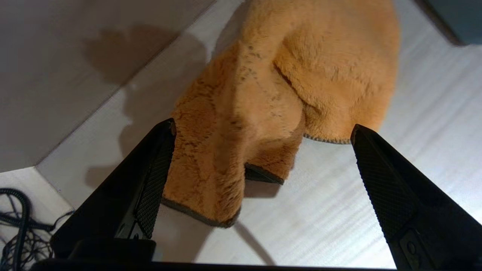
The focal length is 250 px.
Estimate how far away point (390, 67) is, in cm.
15.5
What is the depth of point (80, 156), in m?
0.189
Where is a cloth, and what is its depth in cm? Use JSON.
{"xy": [286, 86], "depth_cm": 15.4}
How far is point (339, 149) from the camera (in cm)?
19.3
